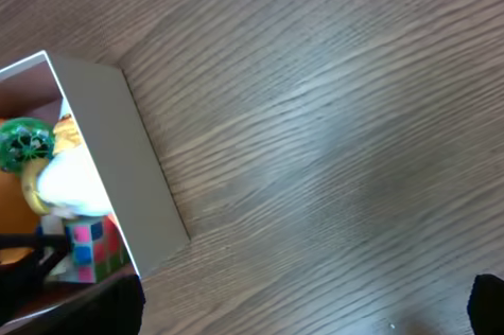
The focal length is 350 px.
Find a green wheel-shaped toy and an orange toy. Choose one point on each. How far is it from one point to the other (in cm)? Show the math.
Green wheel-shaped toy: pixel (23, 139), depth ≈ 30.2 cm
Orange toy: pixel (0, 212), depth ≈ 31.4 cm
Gap across the image ≈ 7.4 cm
Depth gap = 31.4 - 30.2 = 1.2 cm
Straight-line distance = √(gap across the image² + depth gap²) = √(7.4² + 1.2²) = 7.5 cm
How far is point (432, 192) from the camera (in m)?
0.33
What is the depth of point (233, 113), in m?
0.34
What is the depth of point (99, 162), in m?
0.27
